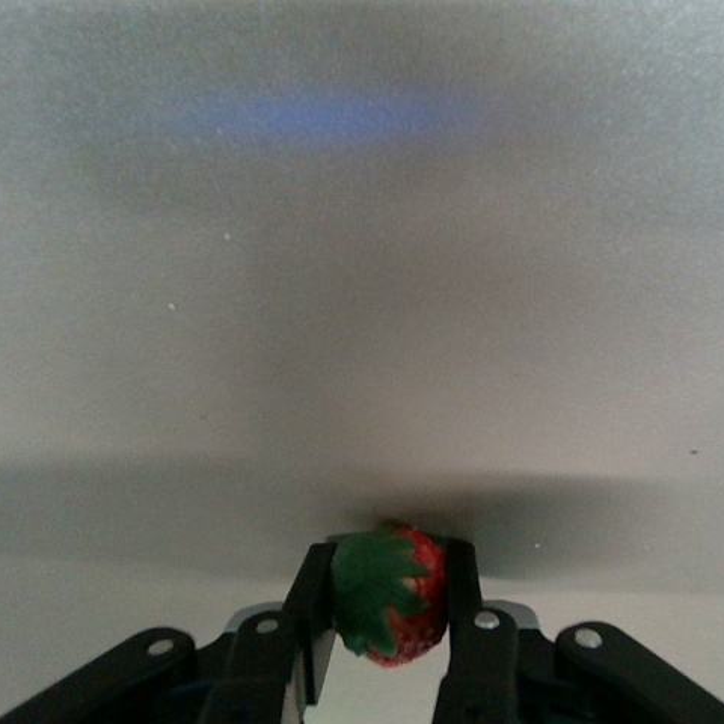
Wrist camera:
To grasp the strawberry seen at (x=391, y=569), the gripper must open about 1.0 inches.
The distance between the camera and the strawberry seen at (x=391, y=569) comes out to 5.3 inches.
